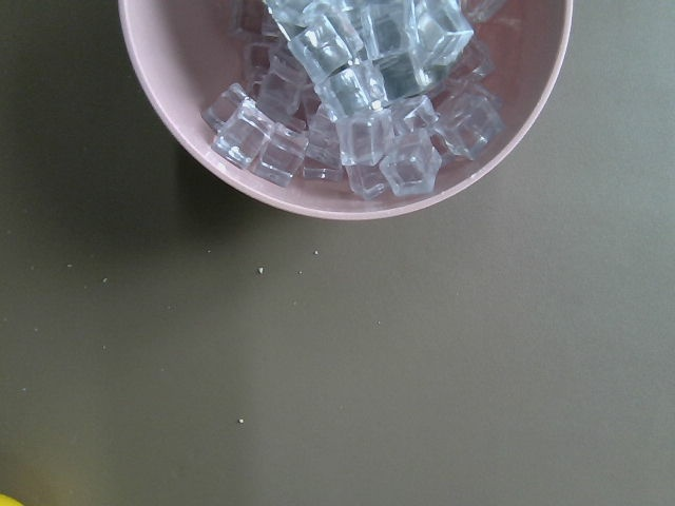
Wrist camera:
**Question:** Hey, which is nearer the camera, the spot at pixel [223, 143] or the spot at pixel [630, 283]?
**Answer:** The spot at pixel [223, 143]

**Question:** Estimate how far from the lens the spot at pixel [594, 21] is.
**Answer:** 12.5 in

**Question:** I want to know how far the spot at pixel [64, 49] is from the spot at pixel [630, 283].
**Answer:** 15.6 in

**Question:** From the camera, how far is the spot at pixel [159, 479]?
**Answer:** 12.6 in

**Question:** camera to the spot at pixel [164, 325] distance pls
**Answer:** 12.4 in

